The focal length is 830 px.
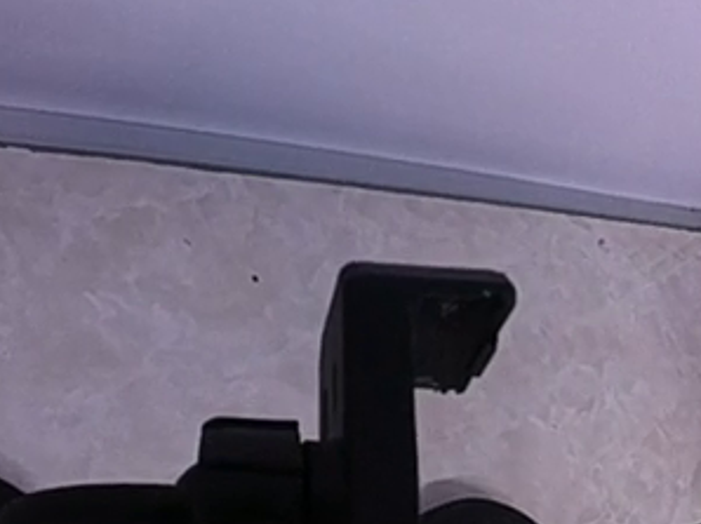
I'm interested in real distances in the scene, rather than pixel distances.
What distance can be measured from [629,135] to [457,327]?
1.594 ft

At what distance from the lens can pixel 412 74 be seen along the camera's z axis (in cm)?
42.9

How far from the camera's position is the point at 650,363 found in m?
0.532

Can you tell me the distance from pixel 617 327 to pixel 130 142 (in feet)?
1.089

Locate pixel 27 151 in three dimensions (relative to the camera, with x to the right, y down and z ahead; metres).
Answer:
(-0.140, -0.047, 0.340)

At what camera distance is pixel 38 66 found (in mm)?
346

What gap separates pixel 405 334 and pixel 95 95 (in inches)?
12.19

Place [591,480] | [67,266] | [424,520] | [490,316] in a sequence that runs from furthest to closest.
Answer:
[591,480]
[424,520]
[67,266]
[490,316]

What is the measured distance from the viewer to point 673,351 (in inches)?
22.07

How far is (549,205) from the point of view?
0.564 m

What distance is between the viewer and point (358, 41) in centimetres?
39.3

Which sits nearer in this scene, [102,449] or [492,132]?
[102,449]

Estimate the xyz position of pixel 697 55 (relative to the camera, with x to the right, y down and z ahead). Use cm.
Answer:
(21.7, -13.0, 48.0)

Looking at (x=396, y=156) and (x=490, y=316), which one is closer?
(x=490, y=316)

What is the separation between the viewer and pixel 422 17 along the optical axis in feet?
1.275

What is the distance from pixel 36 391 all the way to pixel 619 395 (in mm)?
352

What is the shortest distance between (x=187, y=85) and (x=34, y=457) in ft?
0.630

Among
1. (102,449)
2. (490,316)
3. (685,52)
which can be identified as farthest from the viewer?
(685,52)

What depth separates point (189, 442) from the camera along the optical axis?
12.63 inches

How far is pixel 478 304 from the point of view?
0.114m

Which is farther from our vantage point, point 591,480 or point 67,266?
point 591,480

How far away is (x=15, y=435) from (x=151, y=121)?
0.600 ft

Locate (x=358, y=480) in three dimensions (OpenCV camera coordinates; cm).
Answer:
(0.1, 2.5, 9.4)
